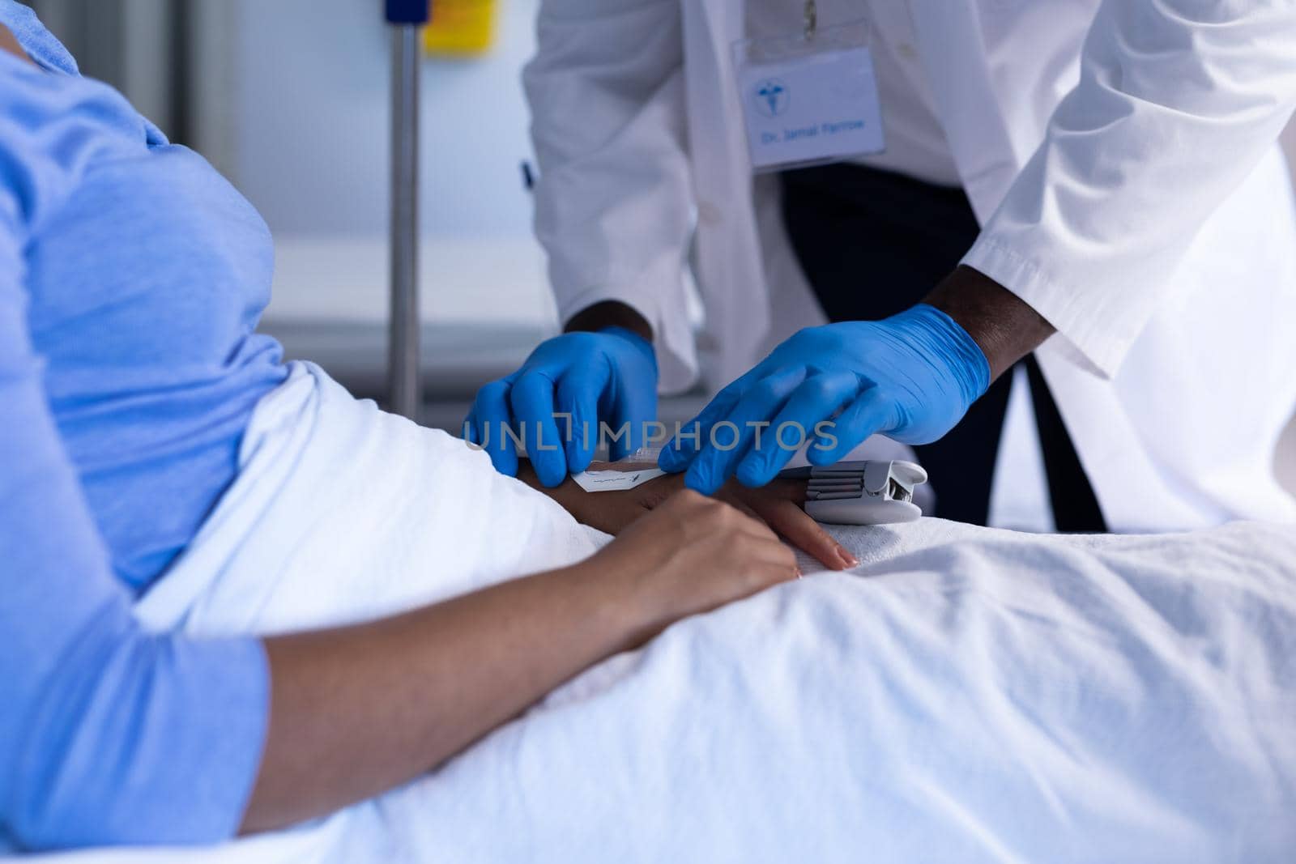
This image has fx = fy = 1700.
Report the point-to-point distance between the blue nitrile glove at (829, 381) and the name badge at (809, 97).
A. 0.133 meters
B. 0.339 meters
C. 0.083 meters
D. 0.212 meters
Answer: B. 0.339 meters
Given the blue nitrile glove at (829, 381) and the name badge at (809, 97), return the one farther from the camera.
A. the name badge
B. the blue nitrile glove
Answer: A. the name badge
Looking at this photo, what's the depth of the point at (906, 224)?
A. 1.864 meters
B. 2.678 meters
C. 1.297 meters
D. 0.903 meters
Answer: C. 1.297 meters
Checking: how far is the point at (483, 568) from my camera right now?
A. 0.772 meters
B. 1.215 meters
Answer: A. 0.772 meters
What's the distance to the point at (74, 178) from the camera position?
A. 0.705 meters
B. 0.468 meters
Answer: A. 0.705 meters
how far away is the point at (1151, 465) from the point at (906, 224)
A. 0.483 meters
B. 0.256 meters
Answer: B. 0.256 meters
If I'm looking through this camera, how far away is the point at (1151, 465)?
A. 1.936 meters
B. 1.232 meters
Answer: B. 1.232 meters
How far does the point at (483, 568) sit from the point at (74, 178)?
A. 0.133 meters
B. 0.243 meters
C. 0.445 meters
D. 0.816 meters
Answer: B. 0.243 meters
